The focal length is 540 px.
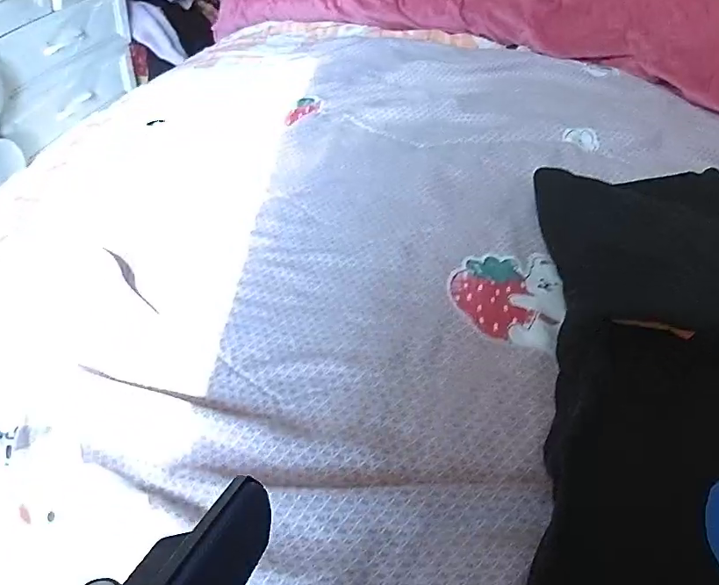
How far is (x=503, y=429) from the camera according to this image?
23.1 cm

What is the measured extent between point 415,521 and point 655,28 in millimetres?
672

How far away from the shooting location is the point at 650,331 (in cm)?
25.3

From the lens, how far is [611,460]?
0.639ft

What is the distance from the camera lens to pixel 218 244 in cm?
36.8

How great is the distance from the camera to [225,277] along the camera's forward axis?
1.114 feet

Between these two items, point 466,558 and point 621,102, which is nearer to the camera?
point 466,558

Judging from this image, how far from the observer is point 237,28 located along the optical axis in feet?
3.127

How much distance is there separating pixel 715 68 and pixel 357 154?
455 millimetres

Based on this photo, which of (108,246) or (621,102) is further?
(621,102)

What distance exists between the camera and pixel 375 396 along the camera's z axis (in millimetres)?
252

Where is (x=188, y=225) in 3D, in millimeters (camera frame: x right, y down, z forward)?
(-130, -51, 392)

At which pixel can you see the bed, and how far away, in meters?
[346, 268], 0.337 meters

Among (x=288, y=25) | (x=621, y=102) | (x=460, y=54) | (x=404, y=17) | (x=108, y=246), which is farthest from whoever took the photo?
(x=288, y=25)

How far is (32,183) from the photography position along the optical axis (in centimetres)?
52.0

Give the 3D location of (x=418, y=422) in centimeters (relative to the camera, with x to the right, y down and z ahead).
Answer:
(2.6, 5.9, 23.8)

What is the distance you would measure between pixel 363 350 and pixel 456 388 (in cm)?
5.3

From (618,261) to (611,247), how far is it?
1.3 cm
